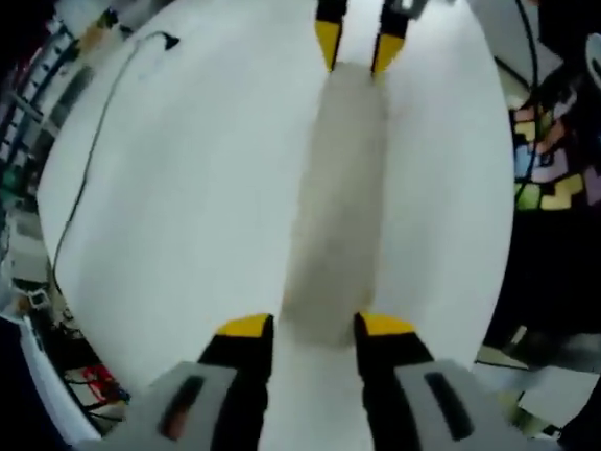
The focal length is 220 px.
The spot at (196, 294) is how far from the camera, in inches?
It's 7 inches away.
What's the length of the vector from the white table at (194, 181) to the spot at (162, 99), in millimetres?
174 millimetres
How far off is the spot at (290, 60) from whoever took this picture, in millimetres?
Approximately 208 millimetres.
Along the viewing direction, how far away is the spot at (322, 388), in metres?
0.14 metres or so.
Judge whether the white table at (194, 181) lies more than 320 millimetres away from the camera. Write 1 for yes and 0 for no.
0
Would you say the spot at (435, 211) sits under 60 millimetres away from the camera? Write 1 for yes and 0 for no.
0
